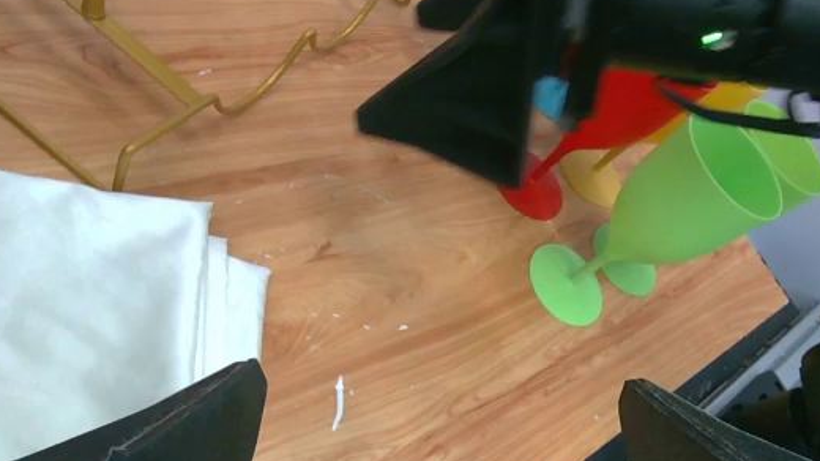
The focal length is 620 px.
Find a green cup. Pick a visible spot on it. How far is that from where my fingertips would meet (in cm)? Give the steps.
Where the fingertips would meet: pixel (440, 387), depth: about 14.9 cm
Green cup: pixel (705, 187), depth: about 35.7 cm
Forward = object depth - fingertip depth = 35.7 - 14.9 = 20.8 cm
Right of the fingertips: about 15.4 cm
Down from the fingertips: about -9.0 cm
Straight-line distance = sqrt(forward^2 + right^2 + down^2) = sqrt(20.8^2 + 15.4^2 + (-9.0)^2) = 27.4 cm
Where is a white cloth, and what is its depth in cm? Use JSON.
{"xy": [84, 303], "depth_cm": 29.6}
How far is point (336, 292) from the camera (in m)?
0.390
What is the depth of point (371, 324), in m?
0.393
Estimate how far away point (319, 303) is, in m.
0.381
